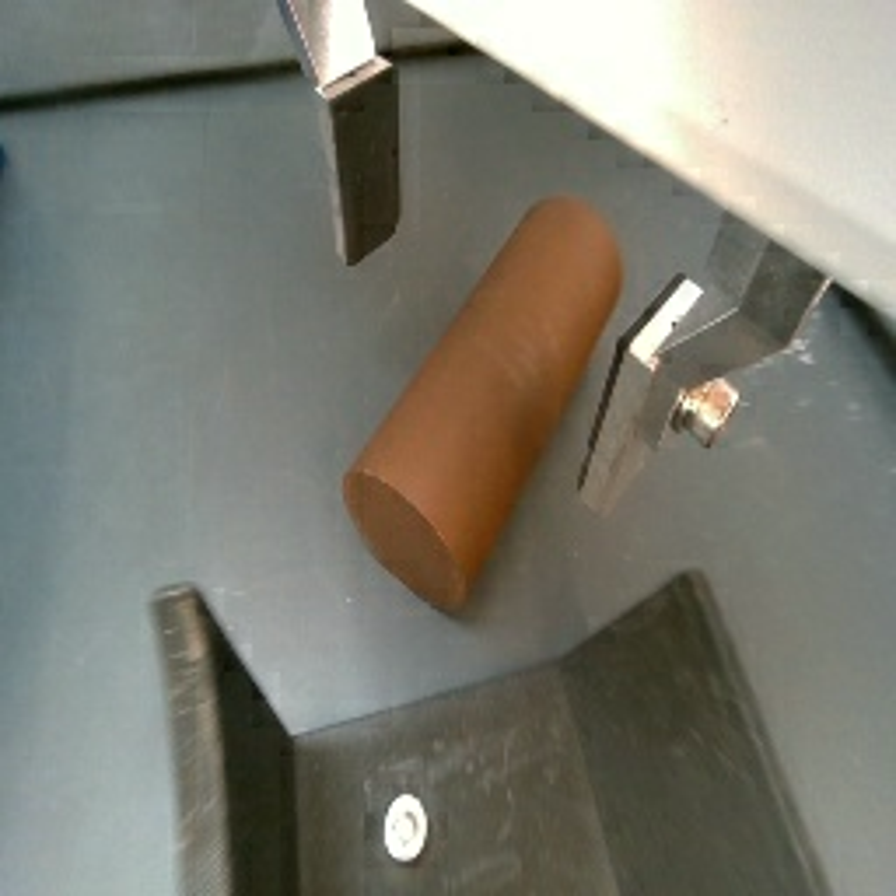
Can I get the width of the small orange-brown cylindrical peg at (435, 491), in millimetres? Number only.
38
